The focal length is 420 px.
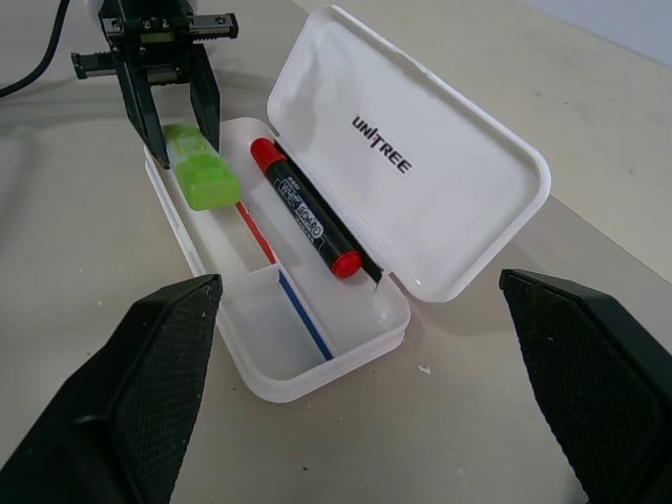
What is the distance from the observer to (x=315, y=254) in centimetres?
25.1

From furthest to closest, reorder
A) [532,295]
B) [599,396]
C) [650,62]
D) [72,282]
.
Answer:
1. [650,62]
2. [72,282]
3. [532,295]
4. [599,396]

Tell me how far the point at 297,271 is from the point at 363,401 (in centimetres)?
8.4

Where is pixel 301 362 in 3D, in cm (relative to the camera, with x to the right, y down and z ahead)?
(-1.4, 5.4, 20.1)

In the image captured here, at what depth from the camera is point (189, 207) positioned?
0.878 feet

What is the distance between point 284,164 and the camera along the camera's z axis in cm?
27.6

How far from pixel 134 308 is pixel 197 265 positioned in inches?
6.17

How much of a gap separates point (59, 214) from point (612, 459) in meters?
0.28

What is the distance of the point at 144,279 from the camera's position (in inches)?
8.91

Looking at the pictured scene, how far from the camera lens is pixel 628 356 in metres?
0.06

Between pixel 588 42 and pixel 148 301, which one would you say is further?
pixel 588 42

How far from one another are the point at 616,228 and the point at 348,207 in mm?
198

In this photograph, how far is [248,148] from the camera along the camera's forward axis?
0.31 m

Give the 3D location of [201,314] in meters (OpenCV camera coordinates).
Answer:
(-0.028, 0.014, 0.089)

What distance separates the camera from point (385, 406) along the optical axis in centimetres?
18.9

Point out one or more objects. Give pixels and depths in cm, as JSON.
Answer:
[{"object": "tray", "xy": [305, 247], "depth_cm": 25.4}]

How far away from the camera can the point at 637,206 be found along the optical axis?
1.023ft

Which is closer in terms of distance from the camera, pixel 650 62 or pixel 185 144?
pixel 185 144
